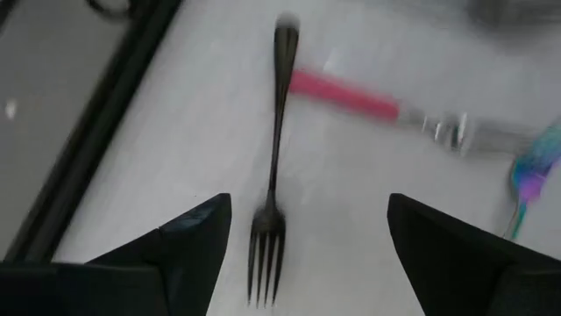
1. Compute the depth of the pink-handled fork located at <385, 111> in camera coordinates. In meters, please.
The pink-handled fork located at <385, 111> is at a depth of 0.220 m.
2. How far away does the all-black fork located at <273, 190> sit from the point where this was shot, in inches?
Relative to the camera, the all-black fork located at <273, 190> sits at a depth of 8.3 in.
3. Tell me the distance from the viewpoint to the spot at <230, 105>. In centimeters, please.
In this image, the depth of the spot at <230, 105> is roughly 22.1 cm.
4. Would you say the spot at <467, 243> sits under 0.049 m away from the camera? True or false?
false
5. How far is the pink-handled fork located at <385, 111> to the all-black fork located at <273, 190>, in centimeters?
In the real scene, the pink-handled fork located at <385, 111> and the all-black fork located at <273, 190> are separated by 10.6 cm, point to point.
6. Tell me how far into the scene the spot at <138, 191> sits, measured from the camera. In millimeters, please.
The spot at <138, 191> has a depth from the camera of 215 mm.
